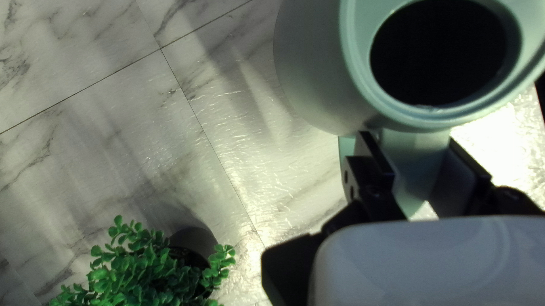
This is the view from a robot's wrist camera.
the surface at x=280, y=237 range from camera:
346 mm
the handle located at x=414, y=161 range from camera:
136 mm
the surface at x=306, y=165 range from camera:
320 mm
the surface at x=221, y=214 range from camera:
341 mm
